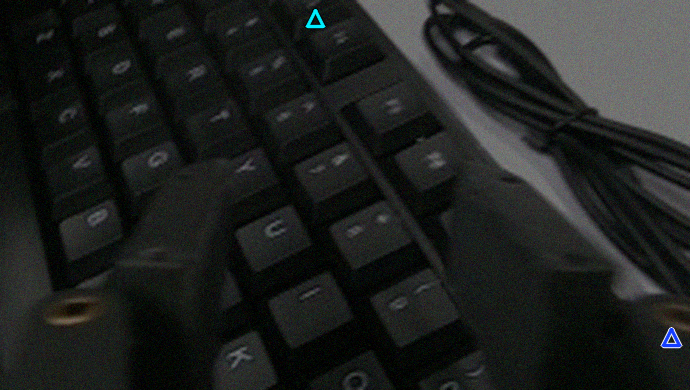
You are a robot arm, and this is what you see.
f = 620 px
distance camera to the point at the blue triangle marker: 6.5 cm.
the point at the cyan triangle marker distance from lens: 17.5 cm.
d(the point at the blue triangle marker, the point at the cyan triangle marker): 13.4 cm.
